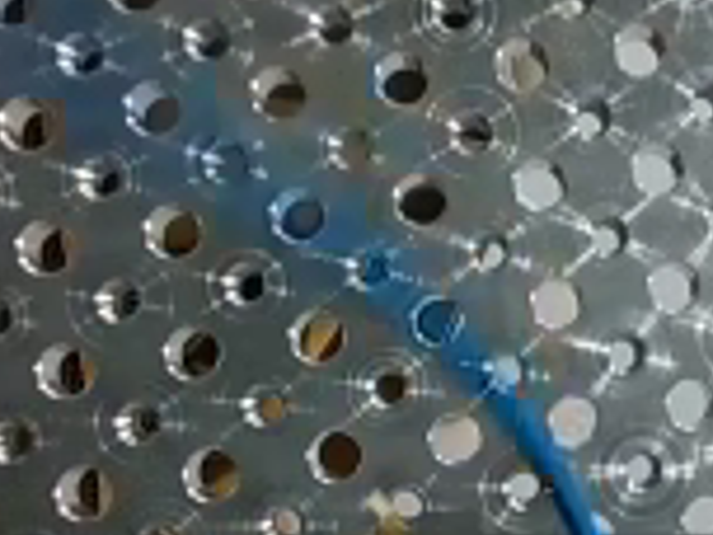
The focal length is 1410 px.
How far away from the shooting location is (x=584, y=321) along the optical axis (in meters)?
0.233

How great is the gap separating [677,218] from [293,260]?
0.210 ft

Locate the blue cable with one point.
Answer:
(523, 434)

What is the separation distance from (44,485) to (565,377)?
0.086 metres

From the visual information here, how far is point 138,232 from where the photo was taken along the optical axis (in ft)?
0.790

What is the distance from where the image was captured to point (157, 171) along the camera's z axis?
0.241 meters

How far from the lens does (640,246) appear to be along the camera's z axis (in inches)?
9.19

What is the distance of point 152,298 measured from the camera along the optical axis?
24.0cm

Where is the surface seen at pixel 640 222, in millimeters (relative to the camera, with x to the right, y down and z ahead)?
(47, -8, 234)

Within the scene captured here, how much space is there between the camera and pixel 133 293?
241 mm

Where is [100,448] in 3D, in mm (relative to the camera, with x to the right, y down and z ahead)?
(-41, 29, 238)

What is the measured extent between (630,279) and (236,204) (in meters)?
0.066

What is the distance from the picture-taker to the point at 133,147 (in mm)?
242

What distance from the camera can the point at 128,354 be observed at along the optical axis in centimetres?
23.9

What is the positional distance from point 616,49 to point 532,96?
16mm
